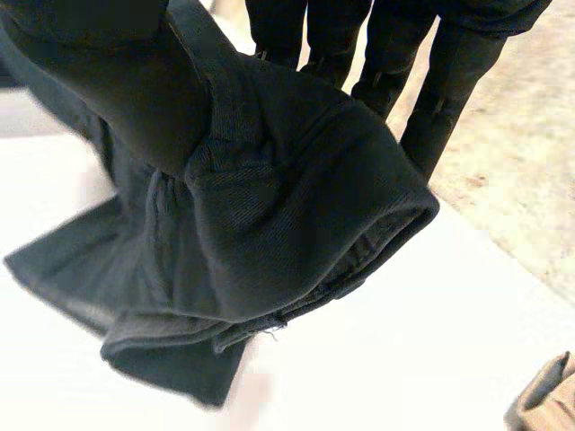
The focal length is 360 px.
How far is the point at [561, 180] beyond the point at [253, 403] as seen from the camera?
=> 289 mm
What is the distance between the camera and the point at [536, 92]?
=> 553 mm
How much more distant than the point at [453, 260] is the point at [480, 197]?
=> 116 mm
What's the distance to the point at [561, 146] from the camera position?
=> 550 mm
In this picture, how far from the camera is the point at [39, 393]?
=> 227 mm
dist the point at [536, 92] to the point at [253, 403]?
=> 609 mm
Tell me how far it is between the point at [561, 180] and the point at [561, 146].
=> 53 mm
